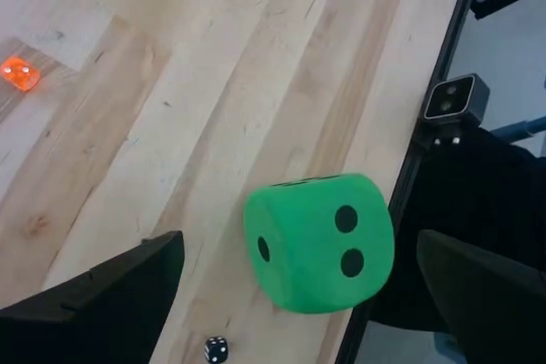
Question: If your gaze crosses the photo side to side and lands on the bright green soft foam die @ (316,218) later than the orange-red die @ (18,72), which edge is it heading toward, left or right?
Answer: Right.

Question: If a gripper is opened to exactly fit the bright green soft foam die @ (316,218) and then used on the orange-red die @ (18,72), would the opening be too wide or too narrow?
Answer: Too wide.

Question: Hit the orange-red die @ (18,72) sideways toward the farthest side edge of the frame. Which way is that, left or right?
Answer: Right.

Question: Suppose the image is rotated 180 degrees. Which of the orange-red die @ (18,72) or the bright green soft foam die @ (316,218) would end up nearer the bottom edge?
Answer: The orange-red die.

